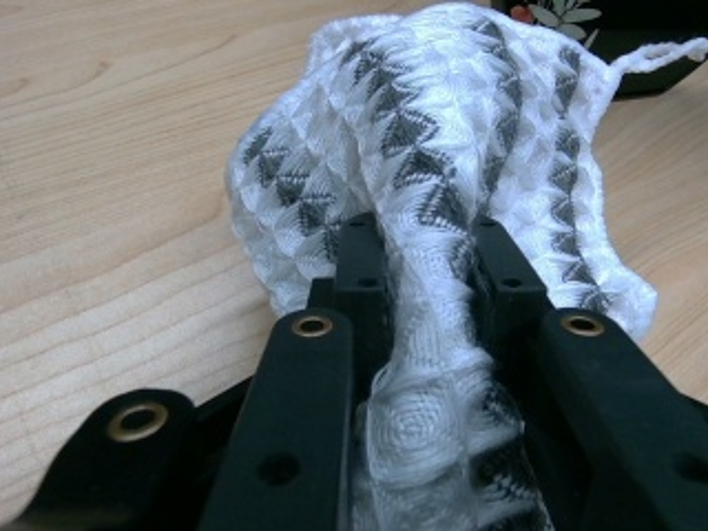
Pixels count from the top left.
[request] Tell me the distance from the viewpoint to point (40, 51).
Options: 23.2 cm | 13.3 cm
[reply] 23.2 cm
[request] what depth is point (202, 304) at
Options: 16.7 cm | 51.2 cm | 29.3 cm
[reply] 16.7 cm
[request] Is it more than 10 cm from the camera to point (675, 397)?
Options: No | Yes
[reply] No
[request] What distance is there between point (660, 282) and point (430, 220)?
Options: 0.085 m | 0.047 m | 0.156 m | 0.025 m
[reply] 0.156 m
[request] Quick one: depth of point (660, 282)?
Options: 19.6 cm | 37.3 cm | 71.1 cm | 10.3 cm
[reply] 19.6 cm
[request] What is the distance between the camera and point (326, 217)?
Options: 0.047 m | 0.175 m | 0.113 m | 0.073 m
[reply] 0.113 m
